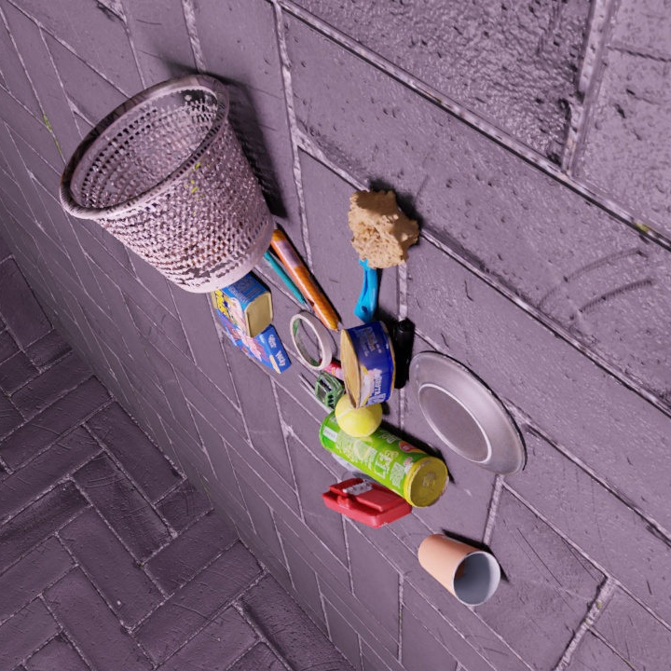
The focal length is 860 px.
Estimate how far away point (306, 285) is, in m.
1.099
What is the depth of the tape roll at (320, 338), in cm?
121.5
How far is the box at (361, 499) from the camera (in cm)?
134.6
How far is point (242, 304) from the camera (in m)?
1.280
